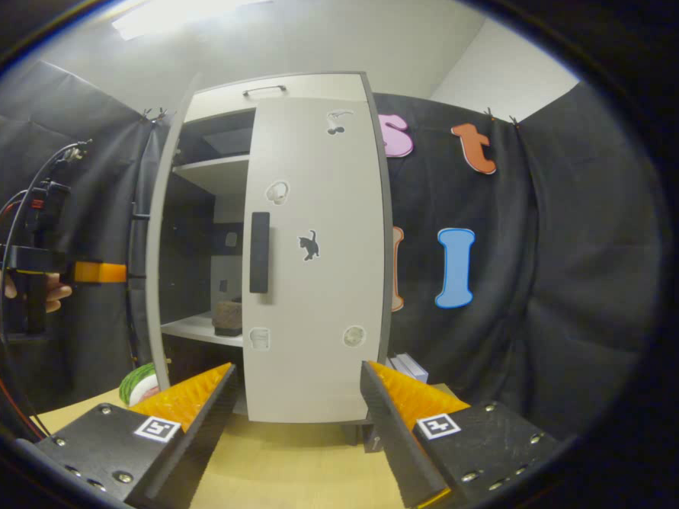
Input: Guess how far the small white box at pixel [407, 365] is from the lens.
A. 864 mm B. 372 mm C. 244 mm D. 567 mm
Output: D.
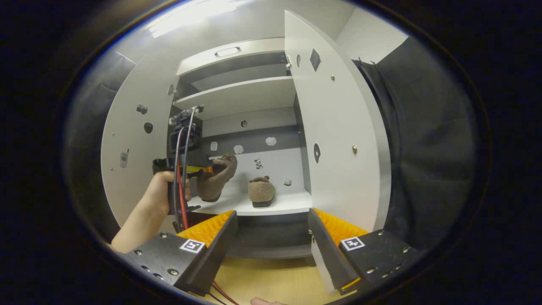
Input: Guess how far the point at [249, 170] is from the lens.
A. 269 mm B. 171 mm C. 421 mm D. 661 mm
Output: D.
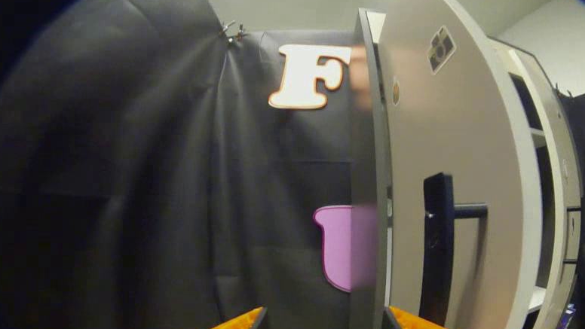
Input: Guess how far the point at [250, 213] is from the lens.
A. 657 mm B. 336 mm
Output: A.
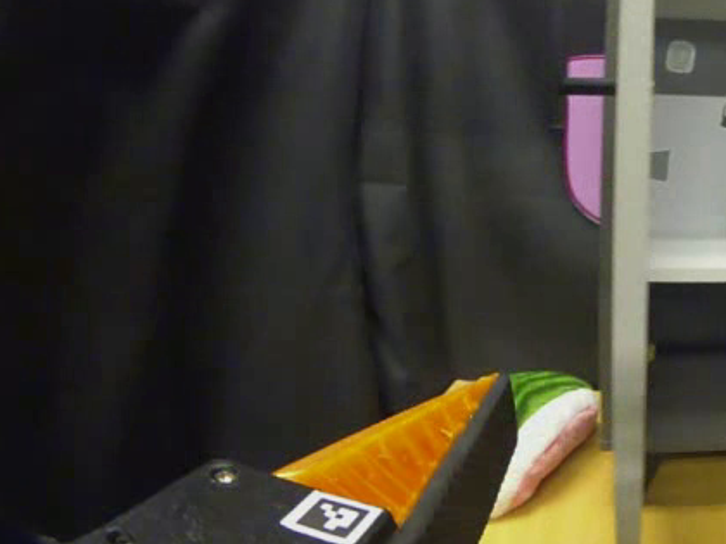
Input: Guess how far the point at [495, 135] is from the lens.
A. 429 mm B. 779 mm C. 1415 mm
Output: B.
